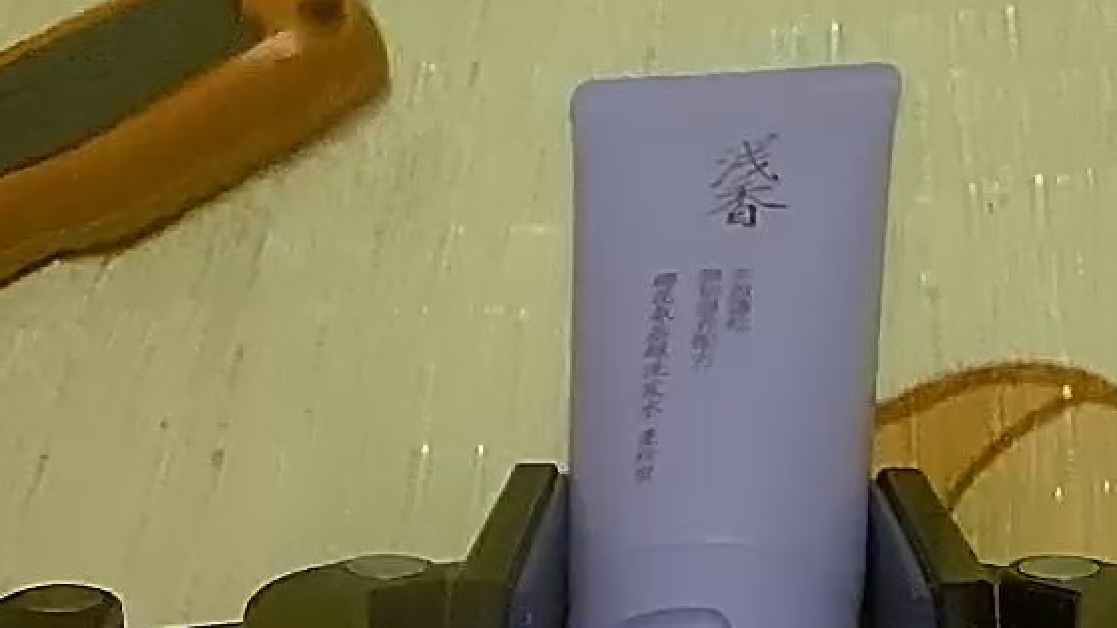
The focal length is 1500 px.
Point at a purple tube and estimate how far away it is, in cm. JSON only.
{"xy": [727, 196], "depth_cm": 16.0}
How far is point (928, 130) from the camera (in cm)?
20.3
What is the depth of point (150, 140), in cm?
19.2
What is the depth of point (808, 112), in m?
0.178
